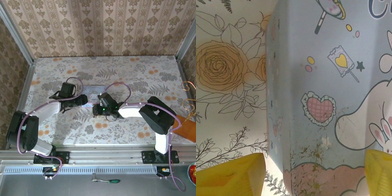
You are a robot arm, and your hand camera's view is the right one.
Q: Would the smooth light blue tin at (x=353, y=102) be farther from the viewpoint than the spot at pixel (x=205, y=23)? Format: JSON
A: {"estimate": false}
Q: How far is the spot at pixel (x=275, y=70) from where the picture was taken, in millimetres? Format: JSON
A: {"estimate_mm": 112}
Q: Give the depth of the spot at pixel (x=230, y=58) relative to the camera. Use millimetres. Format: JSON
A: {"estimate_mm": 141}
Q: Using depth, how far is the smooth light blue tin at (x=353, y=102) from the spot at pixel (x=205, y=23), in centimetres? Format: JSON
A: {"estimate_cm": 12.5}
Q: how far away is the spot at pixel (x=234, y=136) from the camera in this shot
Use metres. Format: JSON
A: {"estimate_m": 0.140}
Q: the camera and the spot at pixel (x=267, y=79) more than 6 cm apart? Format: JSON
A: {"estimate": true}
